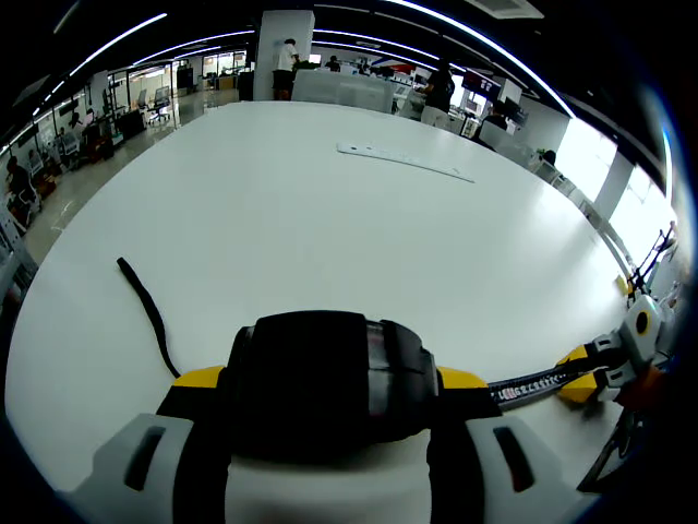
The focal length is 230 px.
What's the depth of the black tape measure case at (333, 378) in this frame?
0.059 metres
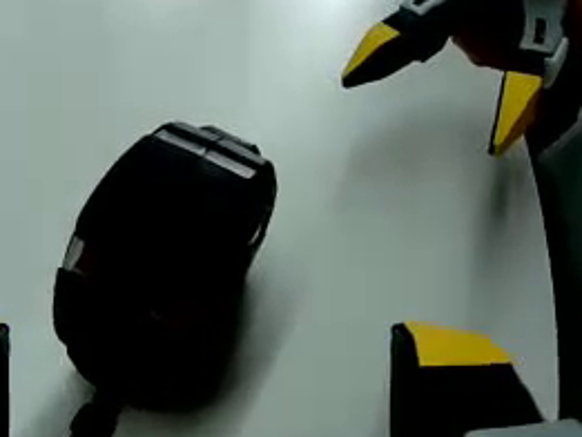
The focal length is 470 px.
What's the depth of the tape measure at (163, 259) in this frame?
0.115 metres
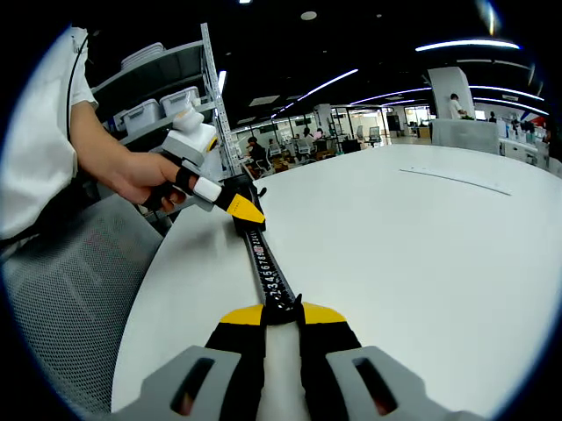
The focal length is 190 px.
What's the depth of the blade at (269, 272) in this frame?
0.159 metres
